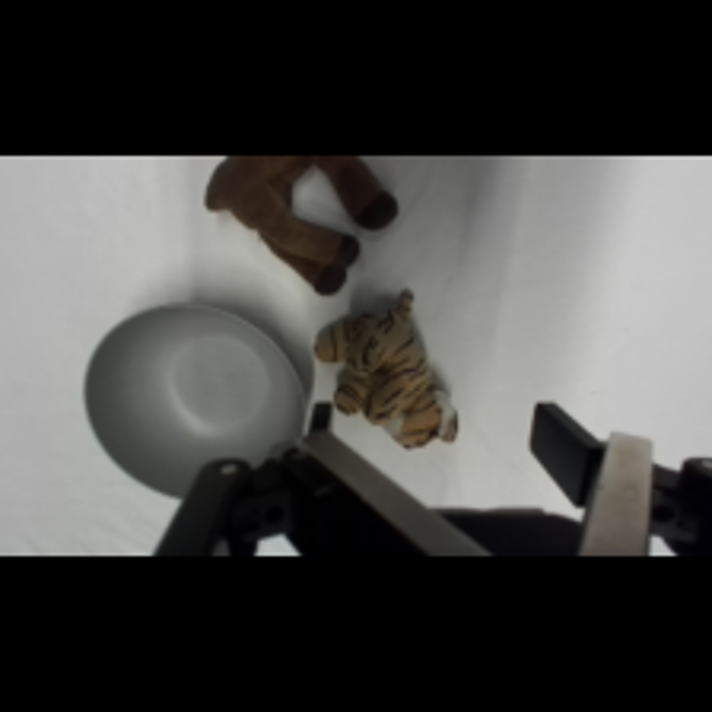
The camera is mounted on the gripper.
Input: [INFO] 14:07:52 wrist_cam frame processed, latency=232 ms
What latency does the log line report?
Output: The log line reports a latency of 232 ms.
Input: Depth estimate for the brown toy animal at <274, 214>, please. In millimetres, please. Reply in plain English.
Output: The distance from the camera to the brown toy animal at <274, 214> is 284 millimetres.
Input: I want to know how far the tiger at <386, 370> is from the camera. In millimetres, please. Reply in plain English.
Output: The z-distance from the camera to the tiger at <386, 370> is 318 millimetres.
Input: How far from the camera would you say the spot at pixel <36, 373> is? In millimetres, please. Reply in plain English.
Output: Measured from the camera, the spot at pixel <36, 373> is 365 millimetres away.
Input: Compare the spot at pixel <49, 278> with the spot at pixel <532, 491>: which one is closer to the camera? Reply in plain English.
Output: Of the spot at pixel <49, 278> and the spot at pixel <532, 491>, the shallower in depth is the spot at pixel <49, 278>.
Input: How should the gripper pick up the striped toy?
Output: Close the jaws gently around the middle of its soft body and lift it straight up.
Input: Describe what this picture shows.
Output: A robot gripper is over a white surface holding a grey bowl, a striped tiger plush and part of a dark brown plush toy.
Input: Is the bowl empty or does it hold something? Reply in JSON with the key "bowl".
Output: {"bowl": "empty"}
